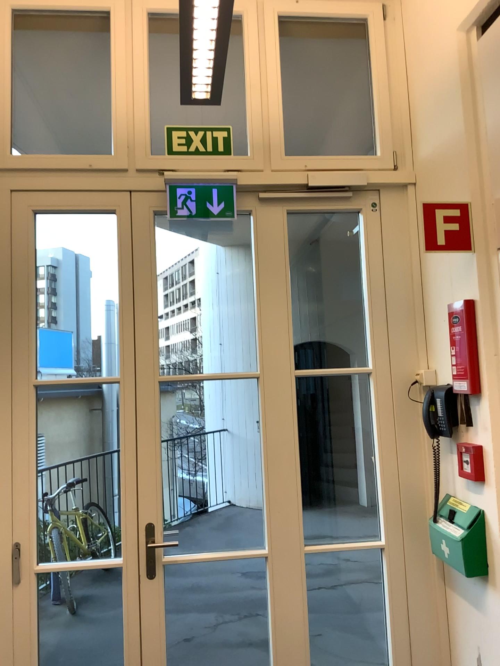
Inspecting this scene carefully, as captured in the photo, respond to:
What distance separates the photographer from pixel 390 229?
2631 millimetres

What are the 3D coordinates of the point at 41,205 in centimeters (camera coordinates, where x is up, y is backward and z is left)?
(54, -248, 93)

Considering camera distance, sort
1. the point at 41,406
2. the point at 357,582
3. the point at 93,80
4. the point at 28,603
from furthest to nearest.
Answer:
the point at 357,582 → the point at 41,406 → the point at 93,80 → the point at 28,603

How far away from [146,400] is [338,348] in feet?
7.27

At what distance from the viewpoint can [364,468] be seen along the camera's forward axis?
4238 millimetres

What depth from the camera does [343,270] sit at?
167 inches

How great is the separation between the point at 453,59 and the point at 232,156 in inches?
39.5

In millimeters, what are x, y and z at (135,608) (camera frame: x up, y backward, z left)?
(-1201, -2355, 481)

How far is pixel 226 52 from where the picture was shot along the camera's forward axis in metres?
2.59

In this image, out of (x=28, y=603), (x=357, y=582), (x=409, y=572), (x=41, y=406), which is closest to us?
(x=28, y=603)

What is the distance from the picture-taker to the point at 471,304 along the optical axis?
2.11 meters

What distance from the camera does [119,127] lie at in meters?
2.60

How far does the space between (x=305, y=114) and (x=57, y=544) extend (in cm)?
335

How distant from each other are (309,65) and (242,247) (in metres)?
1.38

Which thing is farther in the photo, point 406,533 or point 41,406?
point 41,406

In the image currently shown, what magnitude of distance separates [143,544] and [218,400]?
255 cm

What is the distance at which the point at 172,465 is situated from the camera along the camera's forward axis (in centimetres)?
482

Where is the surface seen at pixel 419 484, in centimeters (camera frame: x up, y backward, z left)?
(-72, -252, -77)

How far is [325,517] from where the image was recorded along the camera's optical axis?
4422mm

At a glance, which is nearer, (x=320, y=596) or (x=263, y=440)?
(x=263, y=440)

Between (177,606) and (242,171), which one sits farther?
(177,606)

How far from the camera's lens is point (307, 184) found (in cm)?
259

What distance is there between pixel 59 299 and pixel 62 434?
102cm
